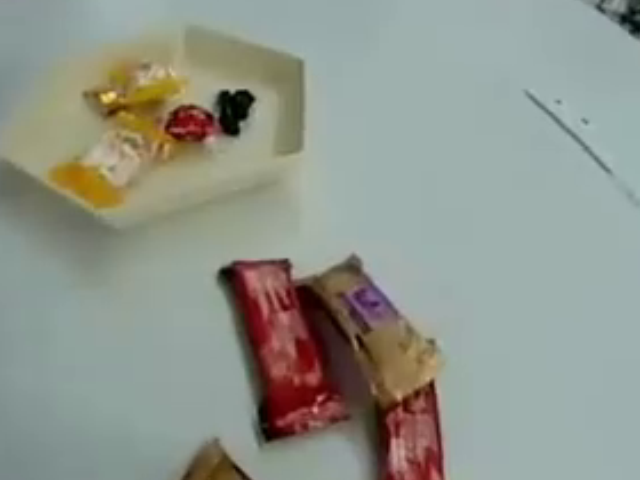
What is the distance between the camera and point x=124, y=92, in meters? Number only.
=> 0.315
In this picture, how far from the camera is point x=259, y=387, in meters? Number only.
=> 0.204
Along the viewing direction, how far away is point x=24, y=318, in meters? Number only.
=> 0.206
What's the camera's distance to point x=49, y=460, in meters? Number only.
=> 0.164
What is the depth separation between point x=51, y=460 and point x=152, y=270, the farther of the two, in meters? Number only.
=> 0.074
How far from the camera would you say point x=248, y=227 is, in meters? Number only.
=> 0.266
Distance from point x=124, y=92 to point x=49, y=460, in meters? Number only.
=> 0.252
How far is point x=51, y=460 to point x=248, y=227, in meters? Number only.
=> 0.159
